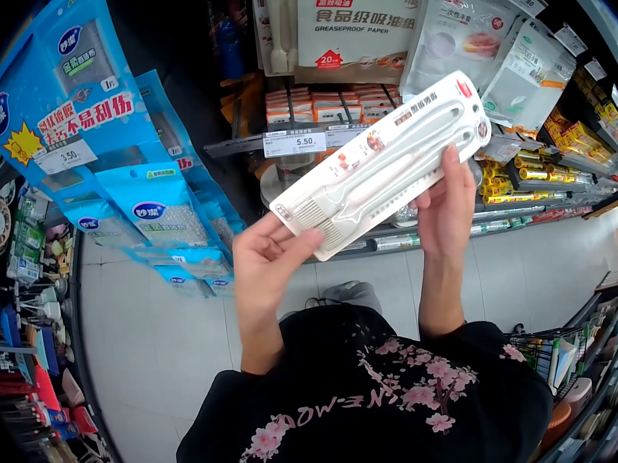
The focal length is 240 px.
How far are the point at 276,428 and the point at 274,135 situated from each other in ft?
1.28

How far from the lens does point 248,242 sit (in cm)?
22.7

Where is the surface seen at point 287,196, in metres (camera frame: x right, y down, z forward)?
(-0.020, -0.033, 0.220)

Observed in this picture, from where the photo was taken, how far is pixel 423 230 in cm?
25.6

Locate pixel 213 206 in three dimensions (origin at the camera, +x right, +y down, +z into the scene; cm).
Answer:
(-13.6, -3.6, 32.2)

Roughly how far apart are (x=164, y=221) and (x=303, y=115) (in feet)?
1.08

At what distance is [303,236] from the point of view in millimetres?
214

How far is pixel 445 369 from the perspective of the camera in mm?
191

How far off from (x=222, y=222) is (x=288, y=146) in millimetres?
159

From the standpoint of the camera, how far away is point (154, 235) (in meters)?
0.26

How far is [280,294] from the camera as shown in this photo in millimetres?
222

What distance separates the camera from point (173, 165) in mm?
180

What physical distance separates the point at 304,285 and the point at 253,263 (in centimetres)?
120.3

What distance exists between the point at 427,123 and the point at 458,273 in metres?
0.19

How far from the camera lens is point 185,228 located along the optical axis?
0.26m

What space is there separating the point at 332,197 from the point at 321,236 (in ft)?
0.12

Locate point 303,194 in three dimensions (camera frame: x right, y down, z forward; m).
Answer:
(-0.005, -0.034, 0.219)

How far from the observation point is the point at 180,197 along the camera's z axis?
0.21 m
